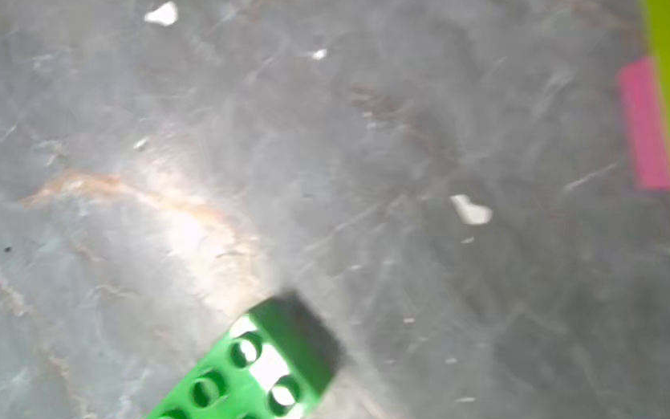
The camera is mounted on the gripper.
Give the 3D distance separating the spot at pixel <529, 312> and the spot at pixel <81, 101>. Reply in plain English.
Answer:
Estimated: 6.3 in.
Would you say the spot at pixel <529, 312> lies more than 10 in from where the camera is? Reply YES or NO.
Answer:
NO
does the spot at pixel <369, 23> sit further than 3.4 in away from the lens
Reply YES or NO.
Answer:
YES
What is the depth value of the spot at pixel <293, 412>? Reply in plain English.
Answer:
Its depth is about 5.9 in.
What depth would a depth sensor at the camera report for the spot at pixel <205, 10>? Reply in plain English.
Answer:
Roughly 6.9 in.
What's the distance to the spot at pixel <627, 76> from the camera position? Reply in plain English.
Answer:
Roughly 5.9 in from the viewpoint.
